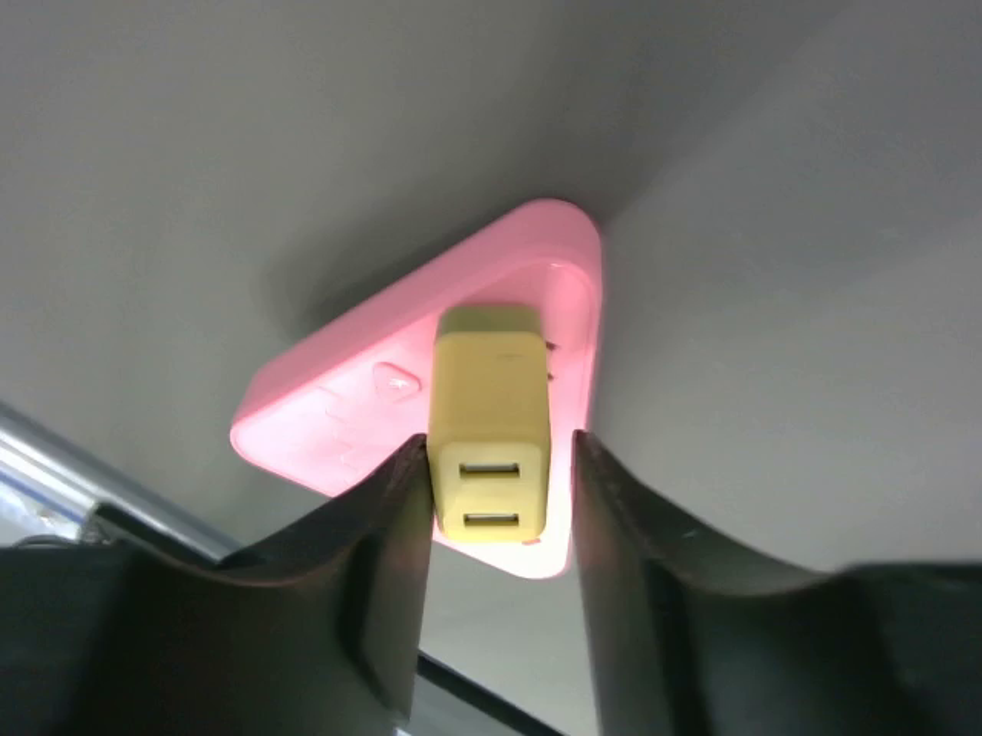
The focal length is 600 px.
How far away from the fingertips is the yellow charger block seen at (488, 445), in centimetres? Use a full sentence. Measured from the fingertips, the yellow charger block seen at (488, 445) is 2.7 centimetres away.
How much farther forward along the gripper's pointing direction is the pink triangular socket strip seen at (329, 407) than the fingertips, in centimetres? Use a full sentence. The along-axis distance from the fingertips to the pink triangular socket strip seen at (329, 407) works out to 2.1 centimetres.
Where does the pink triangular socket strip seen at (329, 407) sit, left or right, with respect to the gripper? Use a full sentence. To center on the pink triangular socket strip seen at (329, 407), the arm must translate left.
